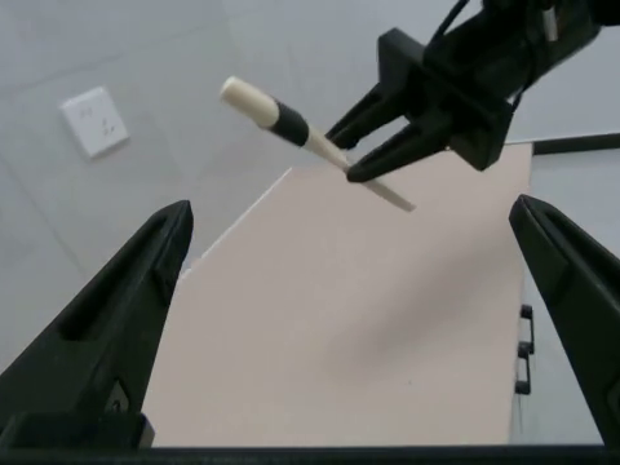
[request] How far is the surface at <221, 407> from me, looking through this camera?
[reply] 52.2 cm
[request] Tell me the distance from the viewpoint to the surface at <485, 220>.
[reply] 71.3 cm
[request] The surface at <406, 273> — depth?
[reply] 64.8 cm
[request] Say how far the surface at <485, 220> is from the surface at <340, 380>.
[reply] 39.6 cm
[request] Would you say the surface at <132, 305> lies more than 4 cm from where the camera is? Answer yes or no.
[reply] yes
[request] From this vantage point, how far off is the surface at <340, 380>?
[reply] 49.7 cm
